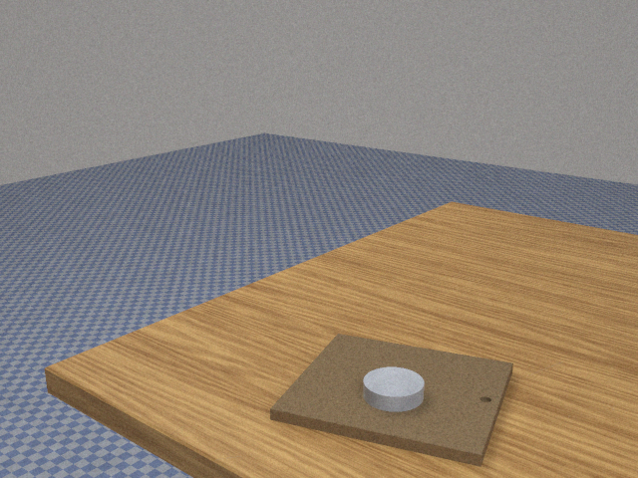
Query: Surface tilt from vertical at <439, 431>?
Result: 90°
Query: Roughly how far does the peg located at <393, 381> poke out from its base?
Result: 1.4 centimetres
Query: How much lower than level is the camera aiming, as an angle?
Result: 18°
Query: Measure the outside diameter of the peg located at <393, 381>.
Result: 5.2 centimetres
